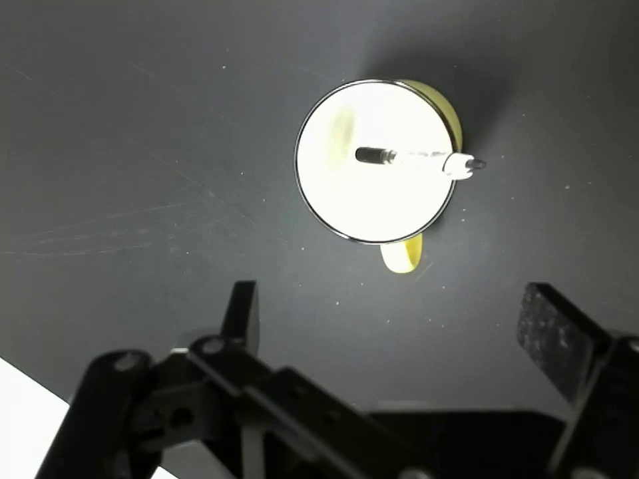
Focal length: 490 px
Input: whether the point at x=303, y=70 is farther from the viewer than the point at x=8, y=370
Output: Nope
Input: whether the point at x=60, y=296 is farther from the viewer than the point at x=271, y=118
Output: Yep
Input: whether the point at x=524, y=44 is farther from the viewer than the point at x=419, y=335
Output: Nope
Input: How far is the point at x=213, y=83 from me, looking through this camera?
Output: 402 mm
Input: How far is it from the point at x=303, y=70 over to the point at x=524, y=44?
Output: 154 mm
